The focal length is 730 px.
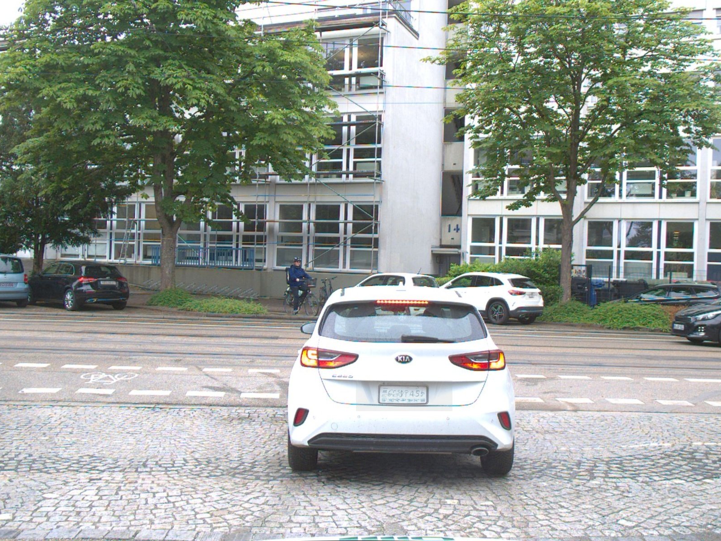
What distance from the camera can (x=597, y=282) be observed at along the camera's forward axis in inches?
1333

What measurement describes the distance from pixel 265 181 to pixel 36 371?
914 inches

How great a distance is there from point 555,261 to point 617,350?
15442mm

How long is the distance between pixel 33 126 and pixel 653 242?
27694 millimetres

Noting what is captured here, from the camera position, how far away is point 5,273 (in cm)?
2158

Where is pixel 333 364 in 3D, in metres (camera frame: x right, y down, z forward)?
(-0.20, 0.66, 5.37)

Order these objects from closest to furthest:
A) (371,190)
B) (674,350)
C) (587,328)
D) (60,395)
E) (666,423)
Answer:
1. (666,423)
2. (60,395)
3. (674,350)
4. (587,328)
5. (371,190)

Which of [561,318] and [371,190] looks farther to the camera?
[371,190]

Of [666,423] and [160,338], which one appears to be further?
[160,338]

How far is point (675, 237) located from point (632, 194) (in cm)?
886

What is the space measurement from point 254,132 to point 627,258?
20610mm

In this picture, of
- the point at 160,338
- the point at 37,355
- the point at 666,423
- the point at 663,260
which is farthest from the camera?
the point at 663,260

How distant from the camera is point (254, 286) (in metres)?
31.7

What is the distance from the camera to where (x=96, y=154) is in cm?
2414

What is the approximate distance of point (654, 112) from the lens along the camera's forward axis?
74.5ft

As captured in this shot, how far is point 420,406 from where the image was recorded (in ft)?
17.2

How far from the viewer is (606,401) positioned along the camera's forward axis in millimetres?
9728

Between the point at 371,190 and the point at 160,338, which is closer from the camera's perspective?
the point at 160,338

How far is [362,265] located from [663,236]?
14896mm

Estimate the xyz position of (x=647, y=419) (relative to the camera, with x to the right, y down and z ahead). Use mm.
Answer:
(3401, 1681, 8635)

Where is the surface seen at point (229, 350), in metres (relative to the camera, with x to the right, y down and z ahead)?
(-2.38, 1.39, 13.20)

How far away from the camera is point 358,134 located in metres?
36.1

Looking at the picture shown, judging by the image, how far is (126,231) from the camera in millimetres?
36592
